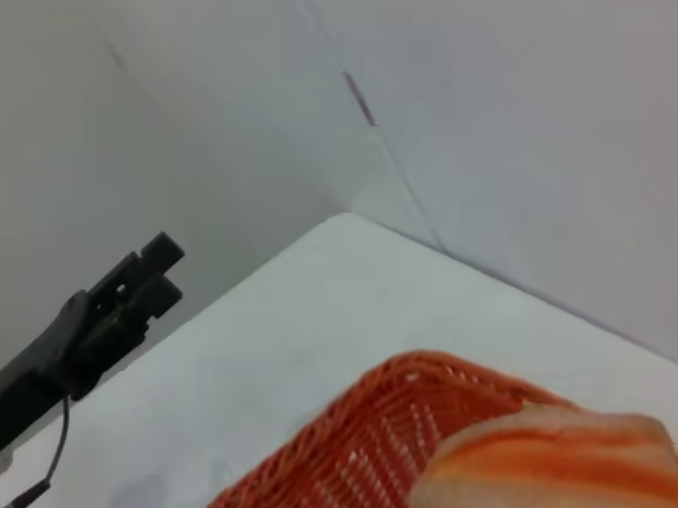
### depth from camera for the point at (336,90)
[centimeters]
65.9 cm

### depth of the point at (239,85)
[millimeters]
860 mm

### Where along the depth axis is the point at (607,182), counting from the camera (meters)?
0.444 m

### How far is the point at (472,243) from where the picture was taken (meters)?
0.641 m

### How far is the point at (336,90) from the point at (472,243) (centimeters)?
14.5 cm

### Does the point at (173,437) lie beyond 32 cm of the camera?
yes

